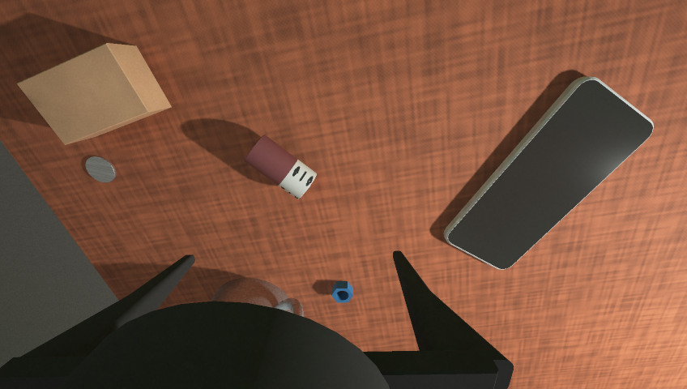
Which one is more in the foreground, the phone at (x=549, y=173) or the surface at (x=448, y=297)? The phone at (x=549, y=173).
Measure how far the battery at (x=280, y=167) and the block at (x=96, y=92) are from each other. 12.8 cm.
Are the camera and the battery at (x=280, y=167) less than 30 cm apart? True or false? True.
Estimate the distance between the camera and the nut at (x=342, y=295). 28.0 cm.
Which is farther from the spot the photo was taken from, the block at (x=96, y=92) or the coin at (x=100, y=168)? The coin.
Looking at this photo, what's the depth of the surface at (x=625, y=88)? 19.5 cm.
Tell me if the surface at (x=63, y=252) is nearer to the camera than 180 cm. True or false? True.
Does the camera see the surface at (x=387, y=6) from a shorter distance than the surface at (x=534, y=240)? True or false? True.
